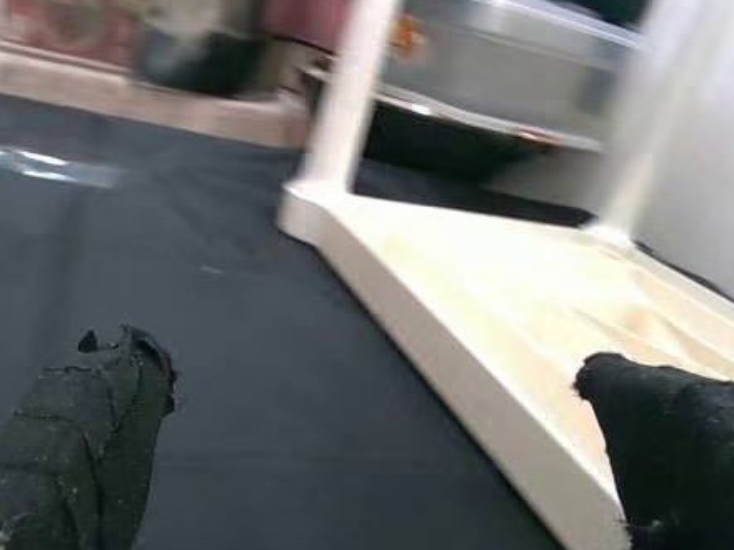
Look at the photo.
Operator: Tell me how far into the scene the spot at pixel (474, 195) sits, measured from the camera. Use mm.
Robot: approximately 859 millimetres
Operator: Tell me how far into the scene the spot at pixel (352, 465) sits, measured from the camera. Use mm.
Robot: approximately 306 millimetres
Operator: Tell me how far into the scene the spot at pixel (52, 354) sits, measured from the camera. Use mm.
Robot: approximately 316 millimetres
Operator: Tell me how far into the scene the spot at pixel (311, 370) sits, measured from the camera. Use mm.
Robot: approximately 370 millimetres
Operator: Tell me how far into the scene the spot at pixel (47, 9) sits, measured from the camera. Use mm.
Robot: approximately 906 millimetres
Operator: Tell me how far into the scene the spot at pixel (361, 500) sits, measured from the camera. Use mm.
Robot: approximately 286 millimetres
